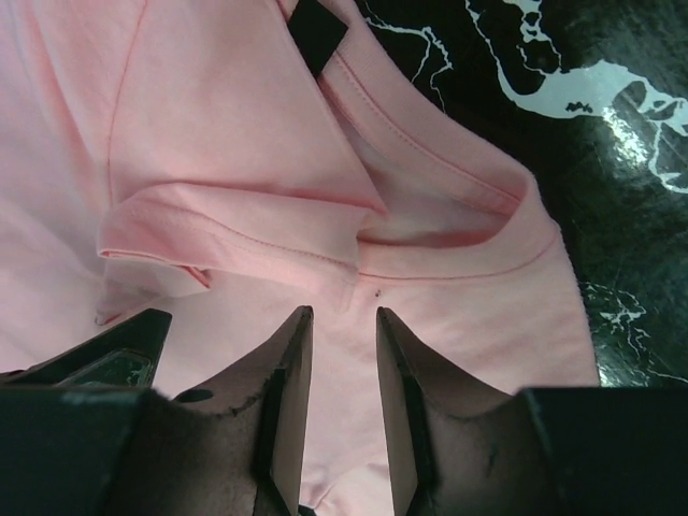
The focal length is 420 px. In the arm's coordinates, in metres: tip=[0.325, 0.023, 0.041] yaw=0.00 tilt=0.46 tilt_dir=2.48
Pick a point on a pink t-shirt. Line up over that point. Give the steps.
Pink t-shirt: pixel (195, 180)
Where the gripper would land: (368, 273)
Gap right in the image ≈ -0.073 m
Gap up in the image ≈ 0.032 m
Image right, in the arm's axes = (cos(yaw), sin(yaw)) = (cos(0.00), sin(0.00)) = (1.000, 0.000)
Image up, in the arm's axes = (-sin(yaw), cos(yaw)) = (0.000, 1.000)
Move = gap right × image right + gap up × image up = -0.073 × (1.000, 0.000) + 0.032 × (0.000, 1.000) = (-0.073, 0.032) m
Target = tip + move = (0.325, 0.023) + (-0.073, 0.032) = (0.252, 0.055) m
Length of the move = √((-0.073)² + 0.032²) = 0.080 m
Already lined up (within 0.02 m)? 0.080 ≥ 0.02, so no
